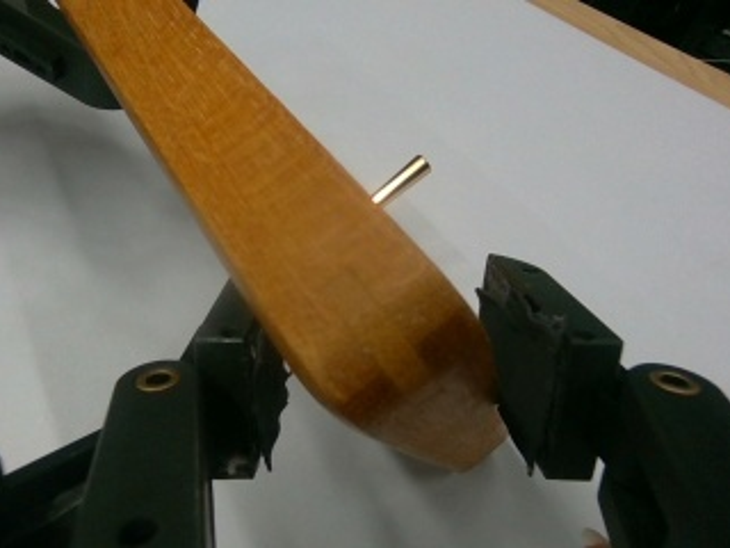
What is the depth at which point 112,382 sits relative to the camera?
0.161 m

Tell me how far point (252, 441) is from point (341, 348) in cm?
2.2

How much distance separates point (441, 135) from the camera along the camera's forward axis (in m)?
0.268

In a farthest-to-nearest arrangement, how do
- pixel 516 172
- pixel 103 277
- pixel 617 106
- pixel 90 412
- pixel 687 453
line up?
1. pixel 617 106
2. pixel 516 172
3. pixel 103 277
4. pixel 90 412
5. pixel 687 453

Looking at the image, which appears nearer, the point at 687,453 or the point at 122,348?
the point at 687,453

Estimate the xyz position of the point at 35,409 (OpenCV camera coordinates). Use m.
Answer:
(-0.106, 0.044, 0.152)

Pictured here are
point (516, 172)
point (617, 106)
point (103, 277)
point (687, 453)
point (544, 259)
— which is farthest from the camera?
point (617, 106)

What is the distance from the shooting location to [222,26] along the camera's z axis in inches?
12.89

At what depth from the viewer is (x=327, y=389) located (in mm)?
63

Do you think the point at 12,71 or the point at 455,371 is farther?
the point at 12,71

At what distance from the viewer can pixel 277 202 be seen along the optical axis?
7.0 cm

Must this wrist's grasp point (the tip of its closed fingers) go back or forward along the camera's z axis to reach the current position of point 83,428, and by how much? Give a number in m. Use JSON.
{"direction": "forward", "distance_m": 0.038}

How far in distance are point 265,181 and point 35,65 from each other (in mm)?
112

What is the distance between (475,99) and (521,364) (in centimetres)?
24.6

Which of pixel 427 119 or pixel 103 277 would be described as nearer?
pixel 103 277

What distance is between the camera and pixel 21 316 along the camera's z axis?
0.567 ft

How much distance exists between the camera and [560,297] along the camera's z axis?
8.2cm

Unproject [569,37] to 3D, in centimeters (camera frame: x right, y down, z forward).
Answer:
(14.5, -16.8, 36.0)

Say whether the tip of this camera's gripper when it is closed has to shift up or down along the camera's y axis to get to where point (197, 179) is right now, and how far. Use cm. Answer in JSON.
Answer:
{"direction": "up", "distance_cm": 2.1}

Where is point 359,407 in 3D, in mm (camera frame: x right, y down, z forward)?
(-1, 17, 63)

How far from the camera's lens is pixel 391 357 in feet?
0.209

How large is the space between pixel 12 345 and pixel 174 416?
0.145 metres

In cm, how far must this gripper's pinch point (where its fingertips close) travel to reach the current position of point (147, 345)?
10.0

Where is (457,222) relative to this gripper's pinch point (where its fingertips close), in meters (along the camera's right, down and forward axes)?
(0.039, -0.030, 0.113)

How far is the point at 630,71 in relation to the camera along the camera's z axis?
33.5cm

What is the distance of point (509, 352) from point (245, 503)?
9.8 centimetres

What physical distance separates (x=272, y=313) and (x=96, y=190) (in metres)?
0.192
